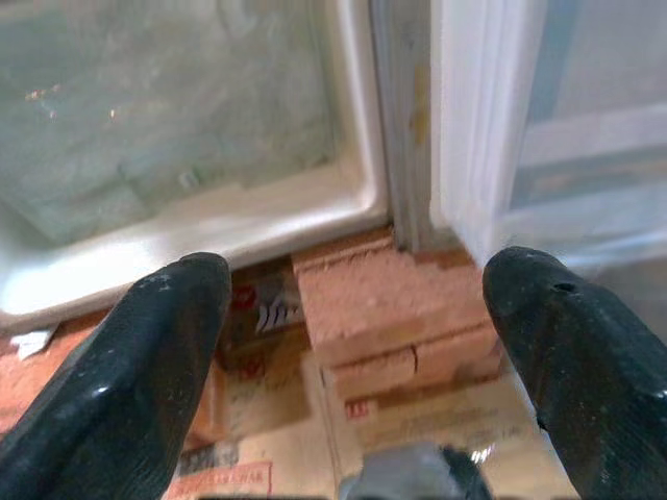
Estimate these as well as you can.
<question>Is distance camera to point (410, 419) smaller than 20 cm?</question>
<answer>Nope.</answer>
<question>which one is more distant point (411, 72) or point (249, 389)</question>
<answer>Point (249, 389).</answer>
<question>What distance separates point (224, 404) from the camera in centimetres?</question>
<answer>57.1 cm.</answer>
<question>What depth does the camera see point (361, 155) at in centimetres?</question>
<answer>41.4 cm.</answer>
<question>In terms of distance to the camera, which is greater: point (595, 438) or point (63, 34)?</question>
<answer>Point (63, 34).</answer>
